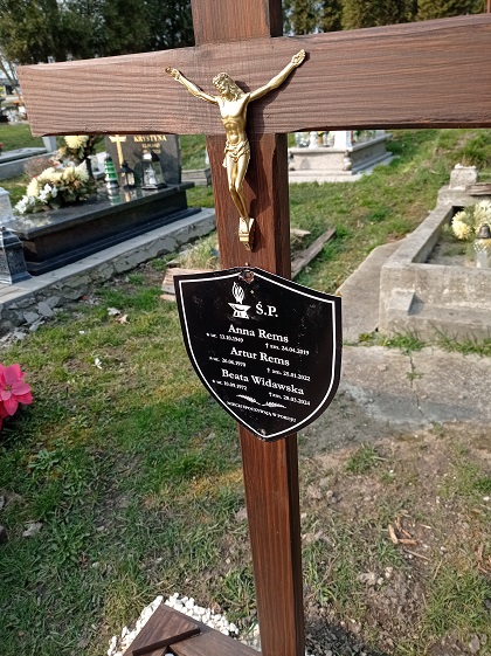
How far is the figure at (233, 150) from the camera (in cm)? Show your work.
Opposite edges: (303, 49), (247, 246)
True size ≈ 24.3 cm
Size in the image = √((303 − 247)² + (246 − 49)²) = 205 px
Focal length ≈ 530 px
Depth = focal length × true size ÷ size in the image = 530 × 24.3 ÷ 205 = 62.8 cm
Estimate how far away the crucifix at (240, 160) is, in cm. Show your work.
Opposite edges: (304, 50), (247, 247)
True size ≈ 24.3 cm
Size in the image = √((304 − 247)² + (247 − 50)²) = 205 px
Depth = focal length × true size ÷ size in the image = 530 × 24.3 ÷ 205 = 62.8 cm
